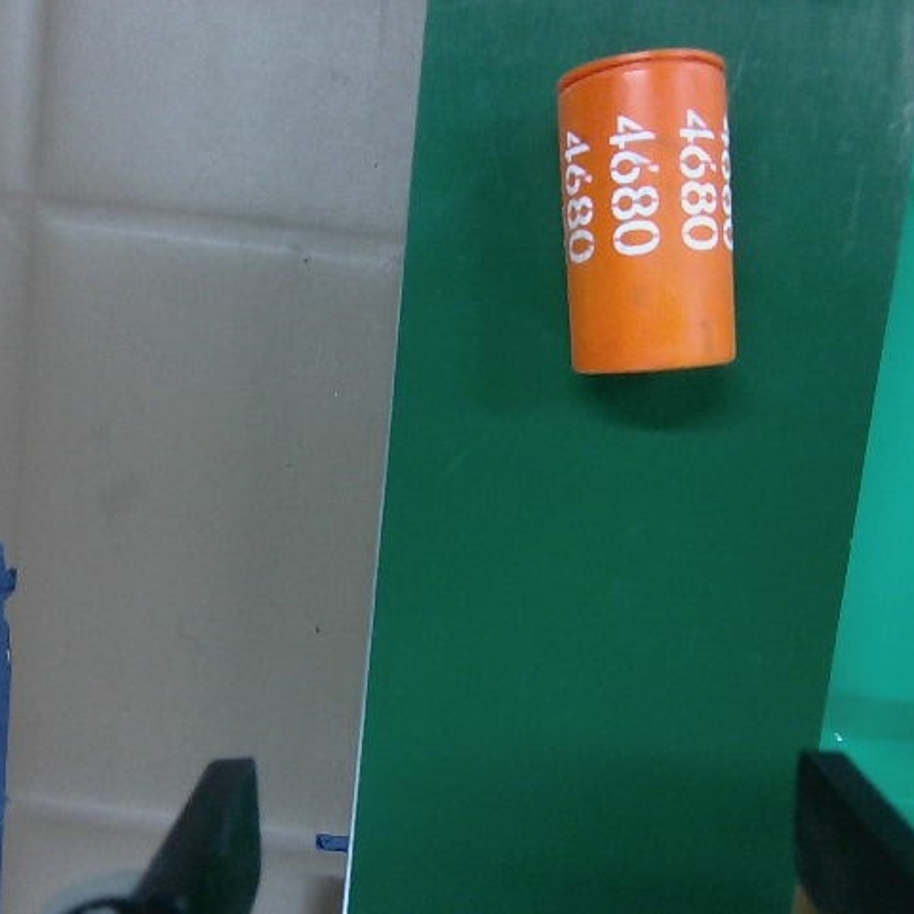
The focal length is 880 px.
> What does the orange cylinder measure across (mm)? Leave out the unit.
45
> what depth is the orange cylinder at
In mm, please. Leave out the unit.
228
